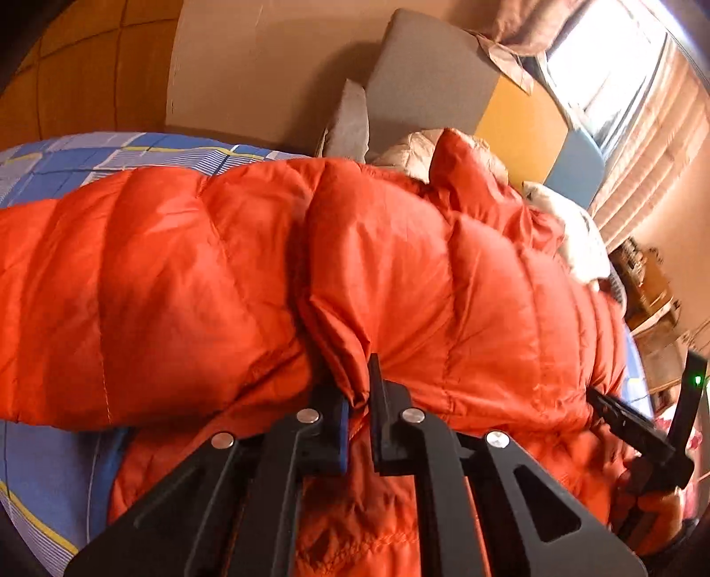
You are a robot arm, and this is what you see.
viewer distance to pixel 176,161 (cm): 18.2
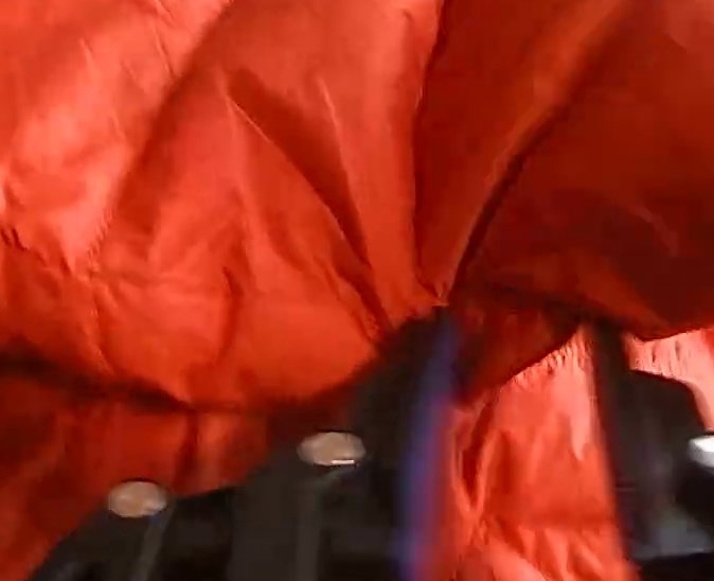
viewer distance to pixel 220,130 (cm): 11.6
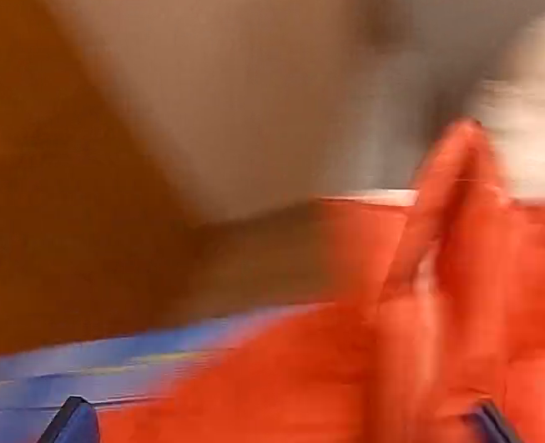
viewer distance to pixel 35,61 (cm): 123.5
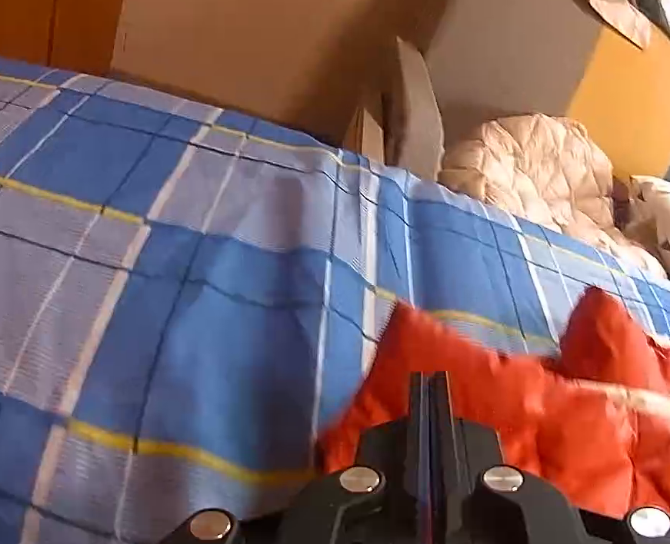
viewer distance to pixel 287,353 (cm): 27.6
